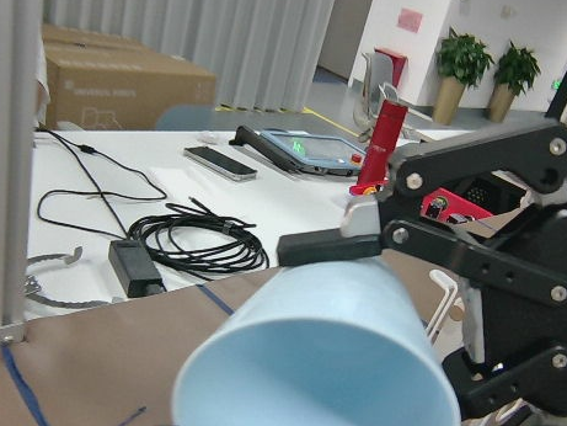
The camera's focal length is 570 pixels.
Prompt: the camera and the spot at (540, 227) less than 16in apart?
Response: yes

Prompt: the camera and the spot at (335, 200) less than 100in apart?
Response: yes

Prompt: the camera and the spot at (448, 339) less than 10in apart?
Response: no

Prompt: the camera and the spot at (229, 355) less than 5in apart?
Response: no

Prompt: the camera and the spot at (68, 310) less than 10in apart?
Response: no

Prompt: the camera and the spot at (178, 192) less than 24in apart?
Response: no

